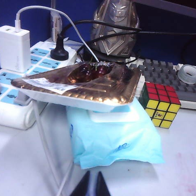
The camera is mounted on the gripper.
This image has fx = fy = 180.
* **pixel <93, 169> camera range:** 245 mm
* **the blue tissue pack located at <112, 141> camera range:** 227 mm
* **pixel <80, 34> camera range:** 595 mm
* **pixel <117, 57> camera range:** 481 mm
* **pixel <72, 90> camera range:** 200 mm
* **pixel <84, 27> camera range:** 580 mm
